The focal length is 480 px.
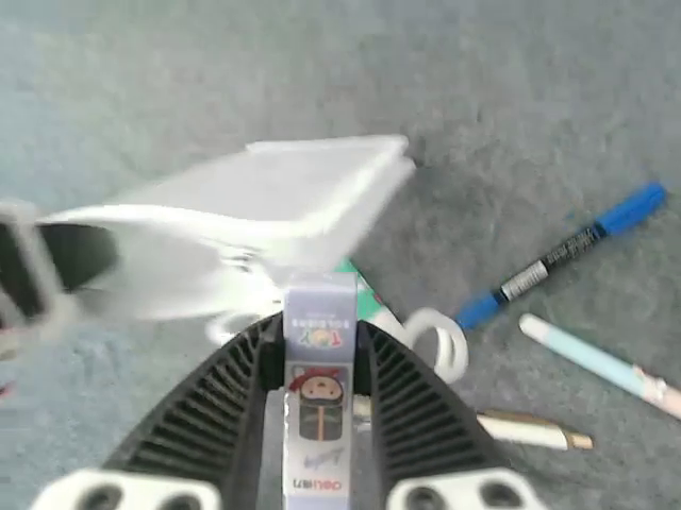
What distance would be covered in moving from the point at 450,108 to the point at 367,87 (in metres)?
0.07

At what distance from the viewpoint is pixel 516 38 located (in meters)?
0.34

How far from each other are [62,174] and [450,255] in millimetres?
358

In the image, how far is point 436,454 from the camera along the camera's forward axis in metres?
0.09

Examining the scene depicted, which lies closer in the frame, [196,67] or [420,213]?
[420,213]

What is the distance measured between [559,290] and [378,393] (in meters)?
0.23

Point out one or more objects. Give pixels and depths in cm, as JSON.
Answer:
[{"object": "small rectangular eraser", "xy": [317, 367], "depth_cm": 12.4}, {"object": "pale blue pen", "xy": [596, 362], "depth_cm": 27.4}]

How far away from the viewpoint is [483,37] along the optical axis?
350 mm

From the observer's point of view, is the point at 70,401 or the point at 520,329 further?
the point at 70,401

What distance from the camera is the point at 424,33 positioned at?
365mm

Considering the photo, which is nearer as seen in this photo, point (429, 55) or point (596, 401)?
point (596, 401)

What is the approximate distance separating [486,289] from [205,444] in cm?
24.8

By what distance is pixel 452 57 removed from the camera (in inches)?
13.90

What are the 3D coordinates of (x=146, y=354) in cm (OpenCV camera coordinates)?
(-15.4, 7.4, 36.2)

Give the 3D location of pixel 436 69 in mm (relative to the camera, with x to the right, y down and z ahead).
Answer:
(64, -137, 355)

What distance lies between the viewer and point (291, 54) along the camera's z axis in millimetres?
399

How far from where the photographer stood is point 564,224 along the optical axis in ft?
0.99

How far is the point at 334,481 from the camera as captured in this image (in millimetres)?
129
